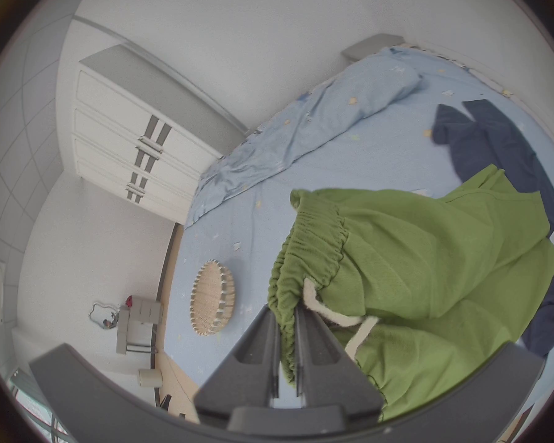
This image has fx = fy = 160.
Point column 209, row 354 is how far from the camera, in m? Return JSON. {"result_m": 0.484}
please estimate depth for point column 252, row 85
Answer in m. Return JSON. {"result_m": 1.130}
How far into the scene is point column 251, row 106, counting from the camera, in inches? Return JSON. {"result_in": 51.2}
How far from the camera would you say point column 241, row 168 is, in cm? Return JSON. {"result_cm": 75.3}
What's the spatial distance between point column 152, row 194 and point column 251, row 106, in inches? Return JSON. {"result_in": 58.1}
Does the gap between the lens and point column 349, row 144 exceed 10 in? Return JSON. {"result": true}
